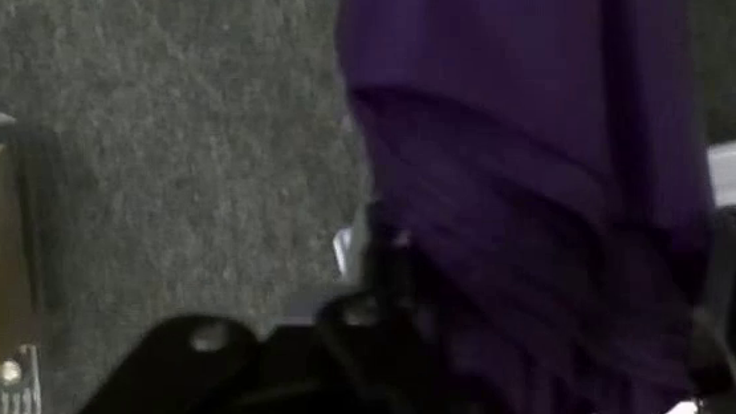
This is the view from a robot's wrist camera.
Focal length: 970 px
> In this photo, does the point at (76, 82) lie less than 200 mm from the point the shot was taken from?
Nope
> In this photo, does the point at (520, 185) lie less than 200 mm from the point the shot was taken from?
Yep
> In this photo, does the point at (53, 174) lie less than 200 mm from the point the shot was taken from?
Nope
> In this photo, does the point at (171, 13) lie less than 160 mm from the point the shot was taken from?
Nope
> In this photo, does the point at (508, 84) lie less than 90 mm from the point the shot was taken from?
Nope
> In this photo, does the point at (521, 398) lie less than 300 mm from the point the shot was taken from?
Yep
